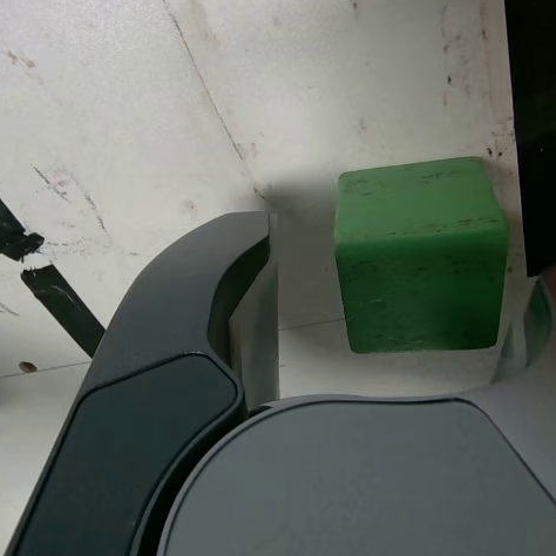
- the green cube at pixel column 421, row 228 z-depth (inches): 4.4
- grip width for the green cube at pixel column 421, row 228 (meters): 0.039
